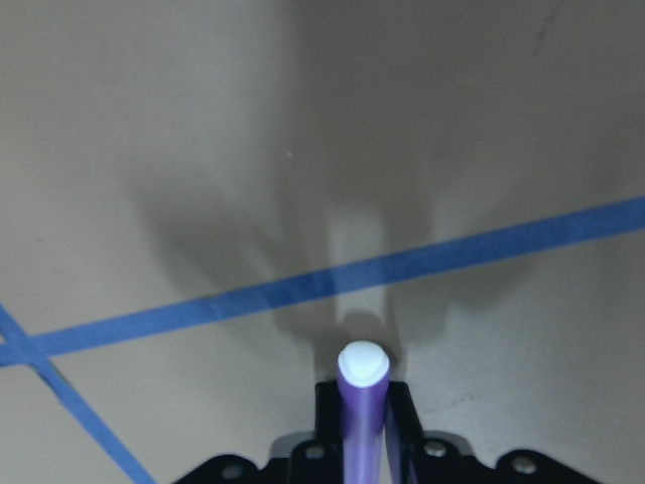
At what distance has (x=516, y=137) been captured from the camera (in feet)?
0.36

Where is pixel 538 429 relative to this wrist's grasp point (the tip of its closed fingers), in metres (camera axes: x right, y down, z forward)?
(0.064, 0.009, 0.006)

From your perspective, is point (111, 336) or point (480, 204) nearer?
point (480, 204)

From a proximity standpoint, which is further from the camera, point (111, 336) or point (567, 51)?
point (111, 336)

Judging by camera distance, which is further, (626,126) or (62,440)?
(62,440)

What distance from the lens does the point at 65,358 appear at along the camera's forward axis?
0.16 metres

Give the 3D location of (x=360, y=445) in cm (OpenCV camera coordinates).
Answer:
(0.9, 5.0, 11.7)

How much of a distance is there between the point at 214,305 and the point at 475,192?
82 mm

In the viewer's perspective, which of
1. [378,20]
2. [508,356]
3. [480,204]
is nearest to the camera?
[378,20]

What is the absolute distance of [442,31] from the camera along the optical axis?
0.10 m

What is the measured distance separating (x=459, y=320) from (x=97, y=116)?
0.372 feet

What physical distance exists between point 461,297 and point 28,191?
123mm

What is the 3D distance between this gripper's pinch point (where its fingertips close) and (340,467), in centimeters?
5.4

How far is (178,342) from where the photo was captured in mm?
152

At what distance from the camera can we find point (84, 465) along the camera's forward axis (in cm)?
19.3

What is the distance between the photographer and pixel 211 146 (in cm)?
11.5

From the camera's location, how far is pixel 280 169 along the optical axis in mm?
118

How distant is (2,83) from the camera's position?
0.359 ft

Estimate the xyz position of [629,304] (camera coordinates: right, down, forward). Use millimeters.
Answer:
(88, 17, 135)

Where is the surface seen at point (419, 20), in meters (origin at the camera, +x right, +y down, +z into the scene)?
(0.020, -0.047, 0.098)

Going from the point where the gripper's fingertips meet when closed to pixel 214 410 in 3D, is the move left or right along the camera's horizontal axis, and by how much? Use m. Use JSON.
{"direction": "left", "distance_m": 0.053}

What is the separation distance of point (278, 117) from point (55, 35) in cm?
5.2

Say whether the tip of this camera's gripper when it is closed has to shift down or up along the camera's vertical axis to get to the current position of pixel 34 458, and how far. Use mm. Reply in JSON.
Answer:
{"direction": "down", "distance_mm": 31}

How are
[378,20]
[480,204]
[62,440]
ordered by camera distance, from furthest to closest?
[62,440] → [480,204] → [378,20]

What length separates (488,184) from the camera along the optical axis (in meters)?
0.12

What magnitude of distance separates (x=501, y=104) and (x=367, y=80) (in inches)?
1.23

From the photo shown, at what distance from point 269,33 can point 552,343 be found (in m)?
0.12
